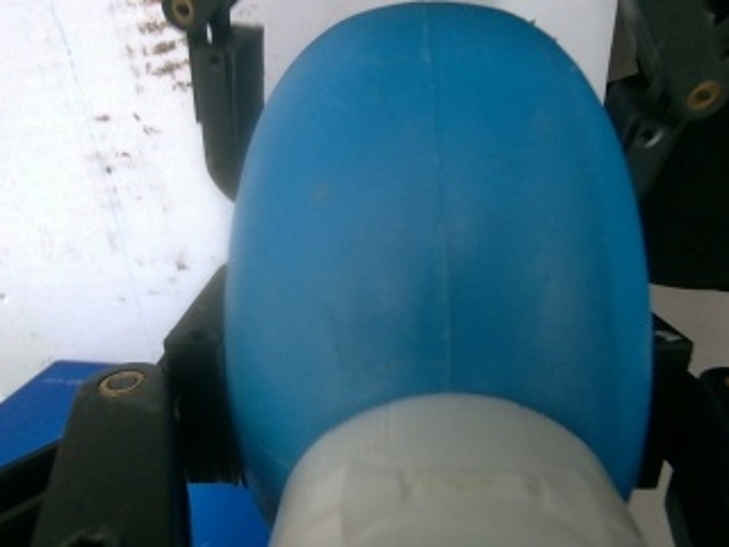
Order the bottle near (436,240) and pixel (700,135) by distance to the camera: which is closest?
The bottle near (436,240) is nearer the lens.

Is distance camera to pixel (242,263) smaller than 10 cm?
yes

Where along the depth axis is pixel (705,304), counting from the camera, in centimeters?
About 101.0 cm from the camera.

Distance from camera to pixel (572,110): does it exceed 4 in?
no

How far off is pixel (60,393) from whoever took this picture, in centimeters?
34.2 cm, roughly.

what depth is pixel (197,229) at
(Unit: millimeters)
Depth: 320 mm.

